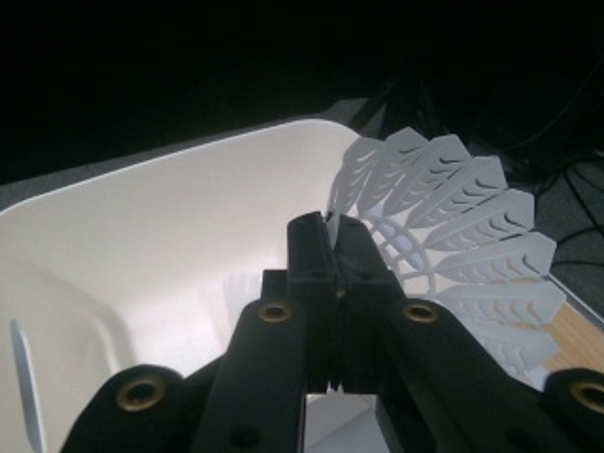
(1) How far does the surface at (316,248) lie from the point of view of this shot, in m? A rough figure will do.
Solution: 0.09
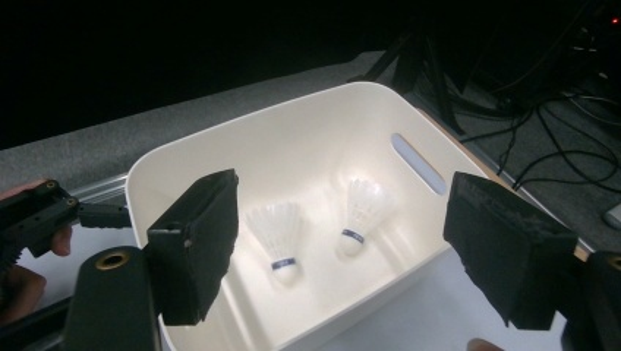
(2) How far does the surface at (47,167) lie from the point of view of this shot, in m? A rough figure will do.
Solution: 1.15
